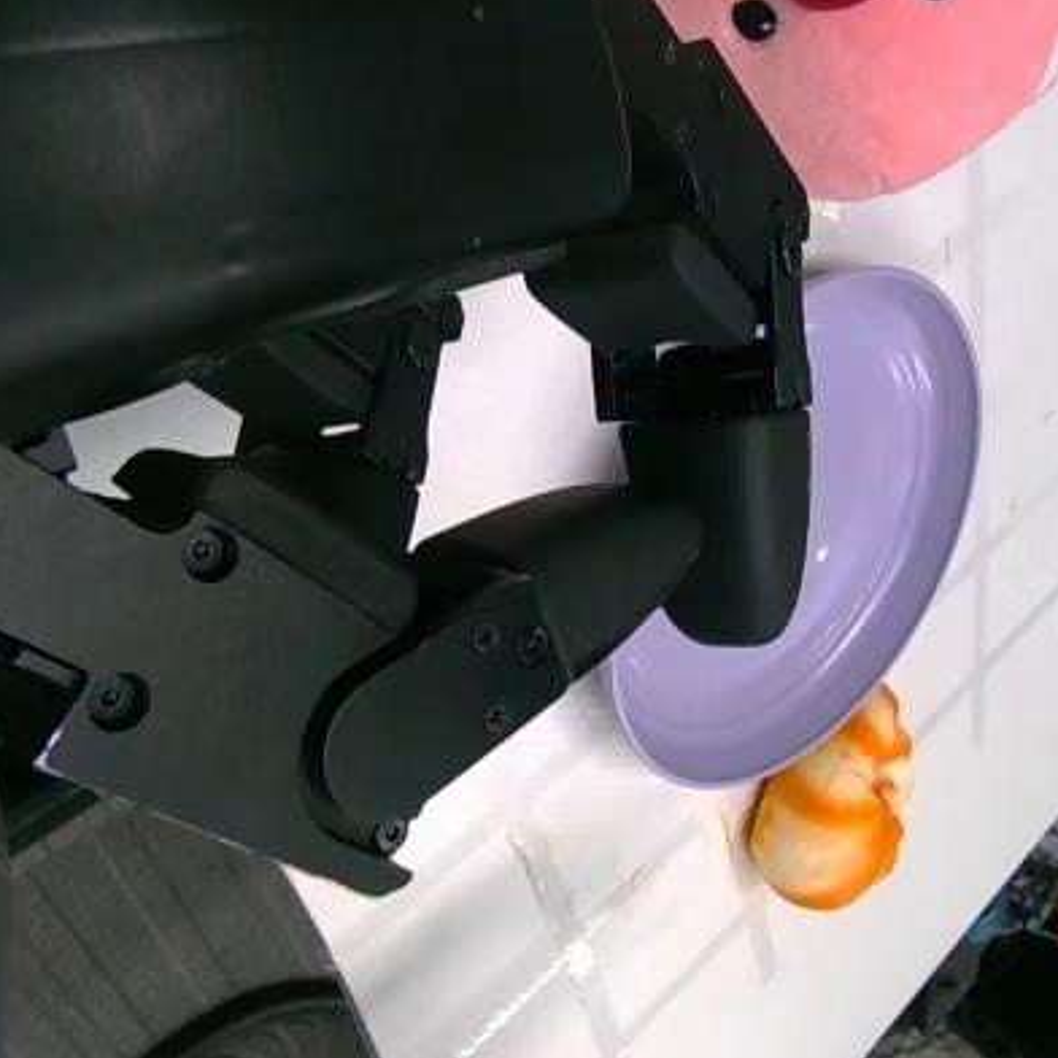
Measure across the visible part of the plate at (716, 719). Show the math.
Actual size: about 20.7 cm
Edge pixels: (691, 783), (946, 298)
Size in the image = sqrt((946 - 691)^2 + (783 - 298)^2) = 548 px
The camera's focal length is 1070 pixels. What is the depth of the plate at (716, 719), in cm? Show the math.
Depth = focal length * actual size / size in the image = 1070 * 20.7 / 548 = 40.4 cm
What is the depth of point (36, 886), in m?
1.04
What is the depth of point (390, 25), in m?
0.07
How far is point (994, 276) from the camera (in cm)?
46.2
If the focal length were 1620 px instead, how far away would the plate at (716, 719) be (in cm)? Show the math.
Depth = focal length * actual size / size in the image = 1620 * 20.7 / 548 = 61.2 cm
